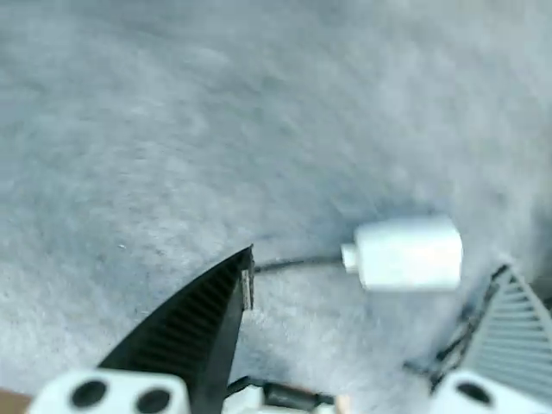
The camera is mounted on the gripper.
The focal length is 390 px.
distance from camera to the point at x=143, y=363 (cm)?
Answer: ~8.3 cm
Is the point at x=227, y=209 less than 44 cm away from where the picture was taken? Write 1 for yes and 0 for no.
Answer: 1
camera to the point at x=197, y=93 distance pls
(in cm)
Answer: ~20.3 cm
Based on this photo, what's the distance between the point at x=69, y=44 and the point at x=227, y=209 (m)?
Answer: ~0.116 m
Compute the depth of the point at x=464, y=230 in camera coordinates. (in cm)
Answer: ~22.1 cm
